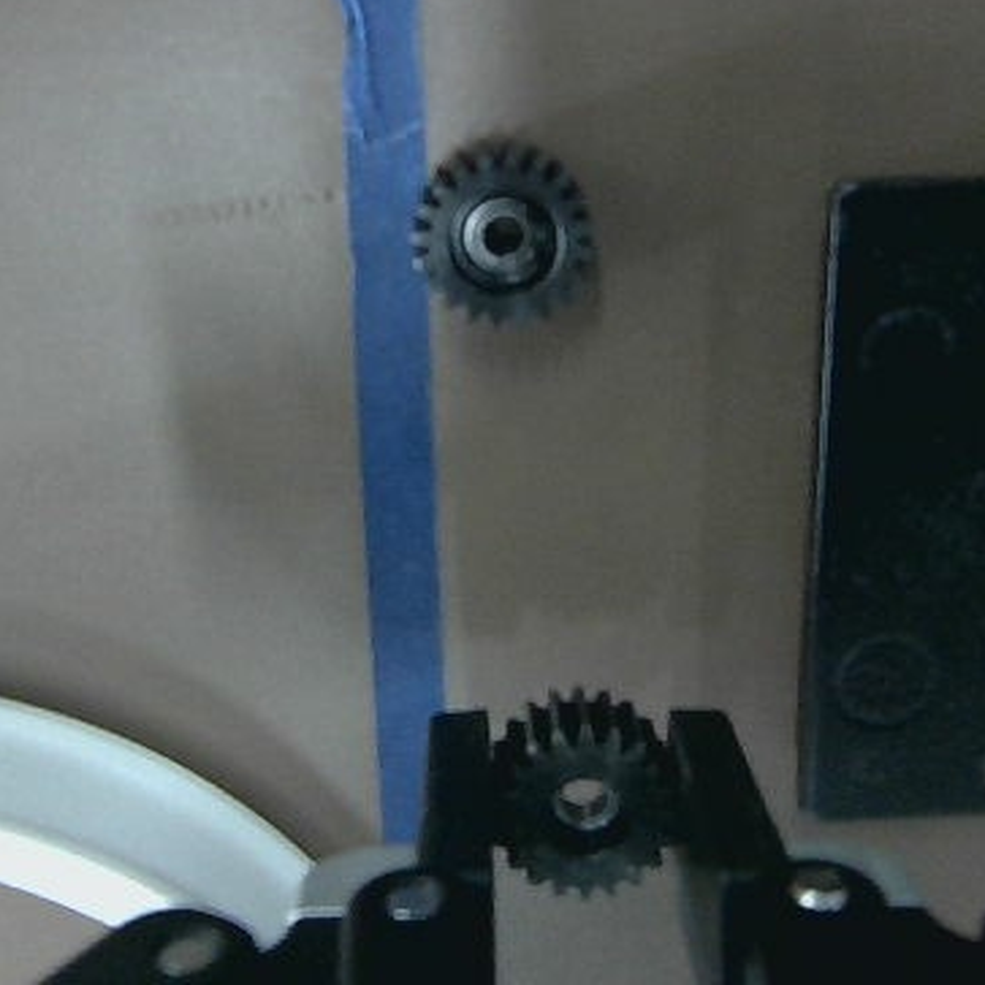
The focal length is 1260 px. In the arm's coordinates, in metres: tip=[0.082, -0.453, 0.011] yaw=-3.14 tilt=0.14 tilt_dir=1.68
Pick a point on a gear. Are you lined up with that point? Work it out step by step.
Gear: pixel (500, 226)
Spot straight below the gripper: (564, 703)
Gap right in the picture ~ -0.008 m
Gap up in the picture ~ 0.071 m
Picture right, in the arm's axes = (cos(yaw), sin(yaw)) = (cos(-3.14), sin(-3.14)) = (-1.000, -0.002)
Picture up, in the arm's axes = (-sin(yaw), cos(yaw)) = (0.002, -1.000)
Move = gap right * picture right + gap up * picture up = -0.008 * (-1.000, -0.002) + 0.071 * (0.002, -1.000) = (0.008, -0.071) m
Target = tip + move = (0.082, -0.453) + (0.008, -0.071) = (0.090, -0.524) m
Length of the move = sqrt(0.008**2 + (-0.071)**2) = 0.071 m
Lined up (within 0.02 m)? 0.071 >= 0.02, so no
